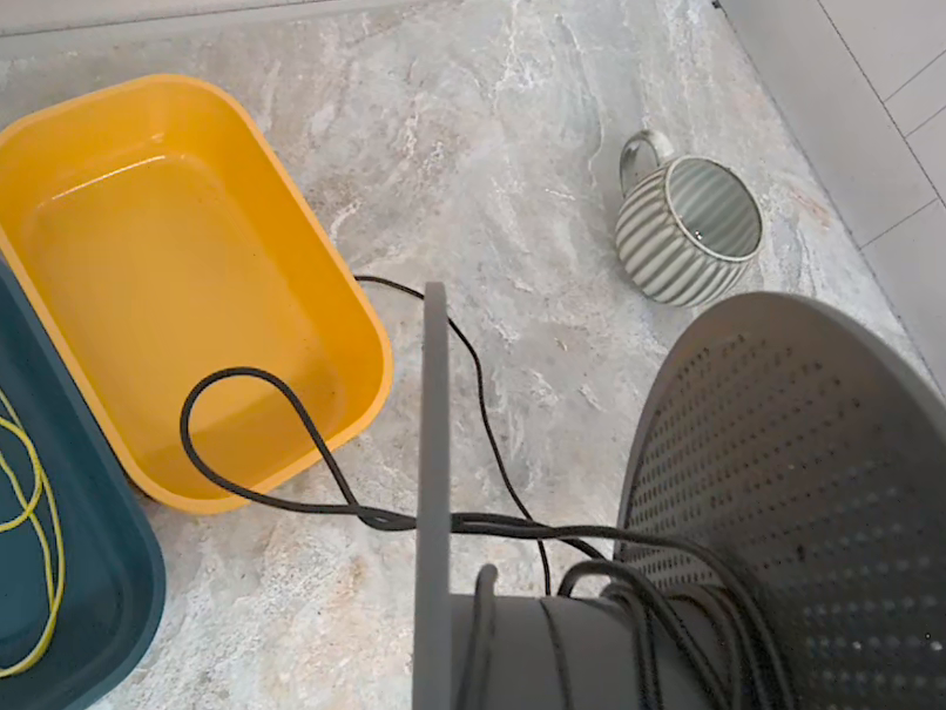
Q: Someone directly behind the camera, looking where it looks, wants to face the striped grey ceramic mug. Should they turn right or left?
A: Right
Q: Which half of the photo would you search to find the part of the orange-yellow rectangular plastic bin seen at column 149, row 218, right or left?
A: Left
